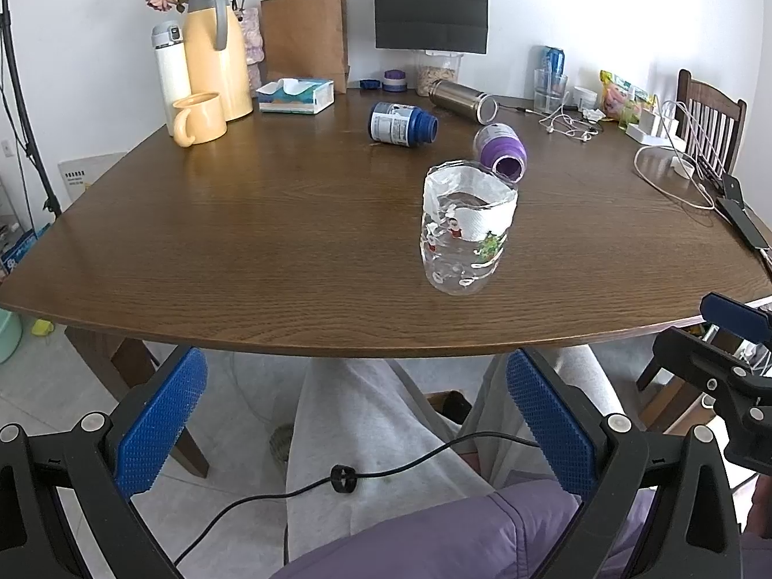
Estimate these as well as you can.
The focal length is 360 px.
Which would a vertical shutter slit moving right-to-left across the frame expose first, the blue pill bottle seen at (394, 122) or the yellow mug seen at (199, 122)?
A: the blue pill bottle
B: the yellow mug
Answer: A
Panning a tight window horizontally from the blue pill bottle seen at (394, 122) toward the yellow mug seen at (199, 122): is that a pan to the right or left?
A: left
B: right
Answer: A
